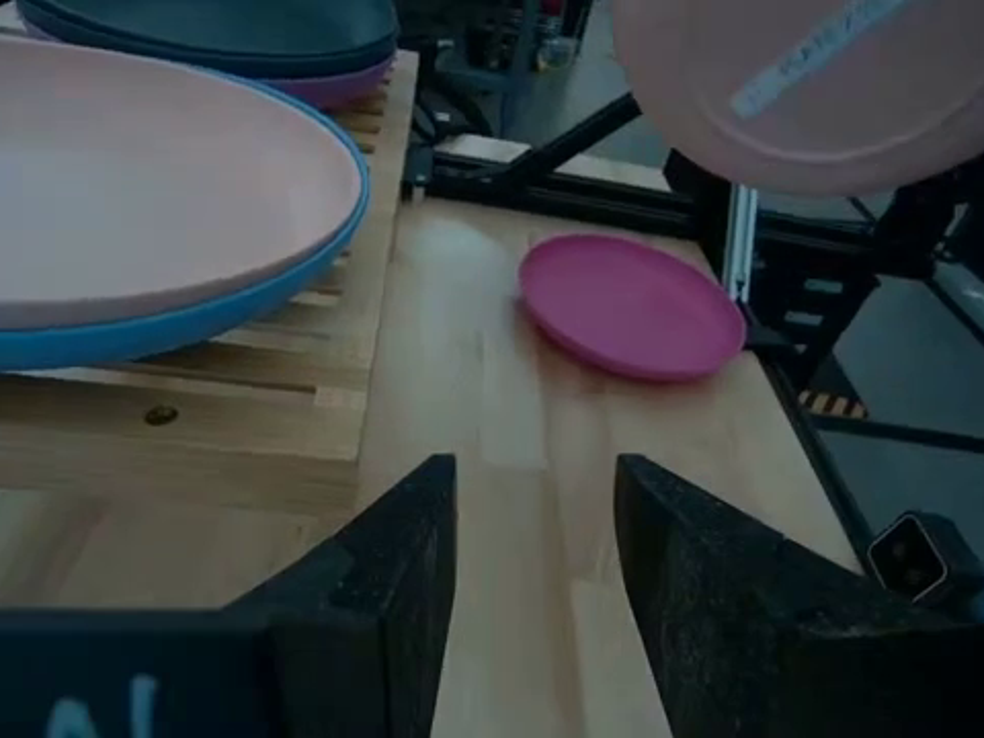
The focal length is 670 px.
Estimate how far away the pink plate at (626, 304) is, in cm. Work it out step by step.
Actual span ≈ 19.7 cm
Edges: (521, 265), (736, 351)
Span in the image = √((736 − 521)² + (351 − 265)²) = 232 px
Depth = focal length × actual span / span in the image = 670 × 19.7 / 232 = 56.9 cm
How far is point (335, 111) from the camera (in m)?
0.36
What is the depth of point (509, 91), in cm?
299.7
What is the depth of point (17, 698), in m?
0.04
